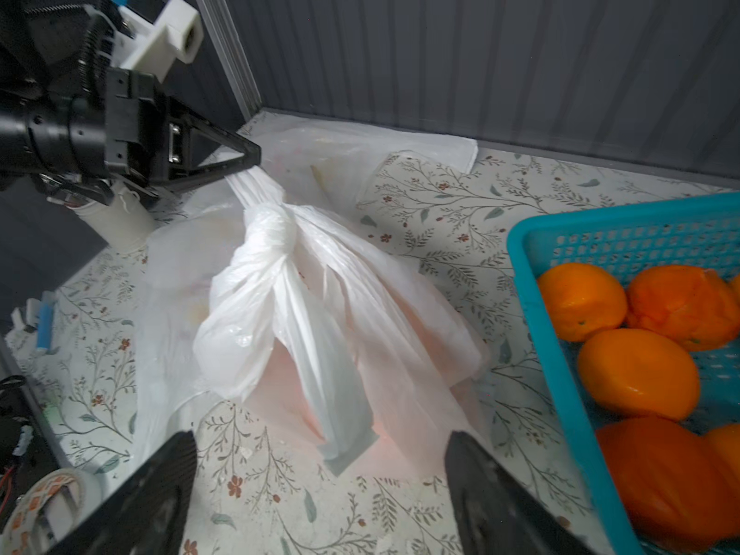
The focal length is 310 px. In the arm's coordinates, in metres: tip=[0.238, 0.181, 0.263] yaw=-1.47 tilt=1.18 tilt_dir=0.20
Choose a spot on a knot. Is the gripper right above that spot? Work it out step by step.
Knot: pixel (271, 231)
Going straight down, the gripper lands at: (387, 519)
Error right in the image ≈ -0.041 m
Error up in the image ≈ 0.122 m
Image right, in the arm's axes = (cos(yaw), sin(yaw)) = (cos(-1.47), sin(-1.47)) = (0.101, -0.995)
Image up, in the arm's axes = (-sin(yaw), cos(yaw)) = (0.995, 0.101)
Move = error right × image right + error up × image up = -0.041 × (0.101, -0.995) + 0.122 × (0.995, 0.101) = (0.117, 0.053) m
Target = tip + move = (0.238, 0.181) + (0.117, 0.053) = (0.355, 0.234) m
Distance to move = √(0.117² + 0.053²) = 0.128 m
Lined up (within 0.02 m)? 0.128 ≥ 0.02, so no
